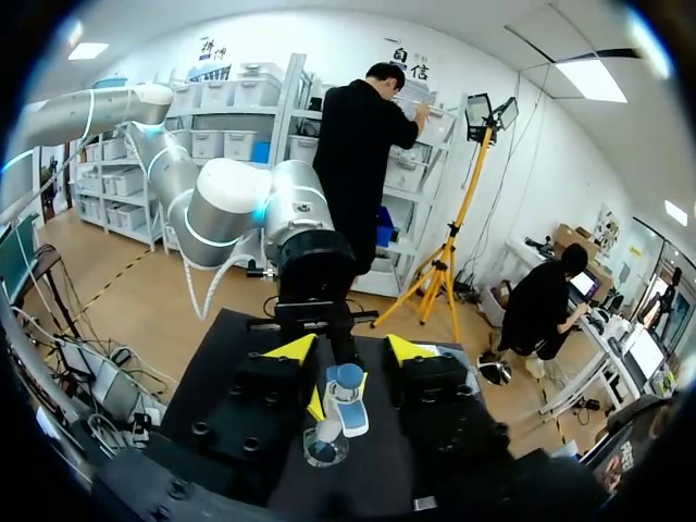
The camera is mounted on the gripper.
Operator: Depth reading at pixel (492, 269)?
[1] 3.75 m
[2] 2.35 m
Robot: [2] 2.35 m
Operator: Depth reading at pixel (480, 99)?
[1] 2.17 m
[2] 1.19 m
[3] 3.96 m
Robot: [2] 1.19 m
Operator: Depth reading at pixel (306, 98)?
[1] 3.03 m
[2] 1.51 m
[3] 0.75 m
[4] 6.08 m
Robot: [2] 1.51 m
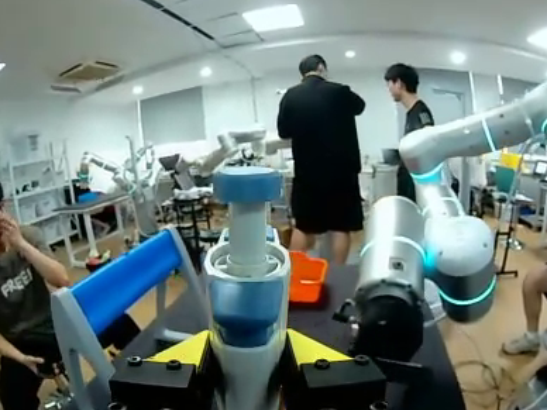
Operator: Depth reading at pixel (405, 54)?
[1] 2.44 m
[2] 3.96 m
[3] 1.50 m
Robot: [2] 3.96 m
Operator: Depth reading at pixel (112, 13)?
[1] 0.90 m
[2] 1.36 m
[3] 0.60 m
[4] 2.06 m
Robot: [4] 2.06 m
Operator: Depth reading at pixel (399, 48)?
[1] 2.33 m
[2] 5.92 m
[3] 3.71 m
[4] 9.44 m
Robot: [3] 3.71 m
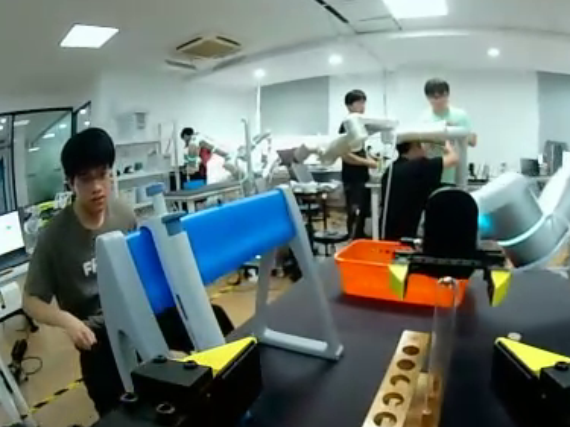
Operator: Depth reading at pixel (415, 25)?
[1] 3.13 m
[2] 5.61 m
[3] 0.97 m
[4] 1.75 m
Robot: [1] 3.13 m
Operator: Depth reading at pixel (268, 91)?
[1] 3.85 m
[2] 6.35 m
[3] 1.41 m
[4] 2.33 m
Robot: [2] 6.35 m
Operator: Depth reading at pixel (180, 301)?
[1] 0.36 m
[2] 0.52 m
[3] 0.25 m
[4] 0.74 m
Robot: [3] 0.25 m
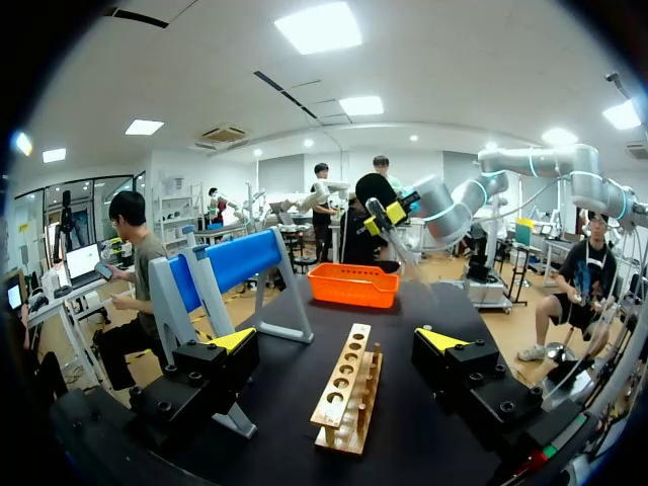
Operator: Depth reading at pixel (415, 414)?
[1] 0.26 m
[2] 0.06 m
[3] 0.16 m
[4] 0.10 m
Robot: [1] 0.26 m
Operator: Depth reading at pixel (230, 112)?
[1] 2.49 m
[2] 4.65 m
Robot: [1] 2.49 m
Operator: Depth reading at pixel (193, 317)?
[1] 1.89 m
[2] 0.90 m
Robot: [1] 1.89 m
